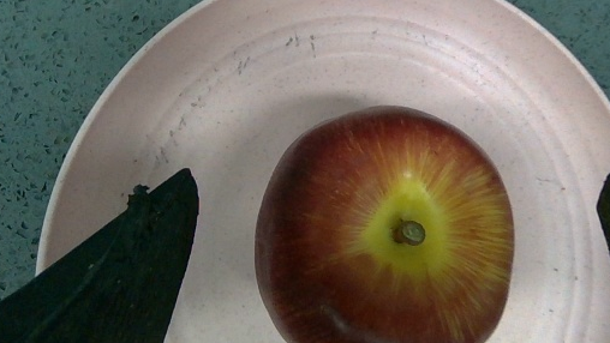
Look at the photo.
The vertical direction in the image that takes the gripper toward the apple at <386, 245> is down.
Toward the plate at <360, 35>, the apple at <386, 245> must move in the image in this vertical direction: up.
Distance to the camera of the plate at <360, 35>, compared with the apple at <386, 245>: farther.
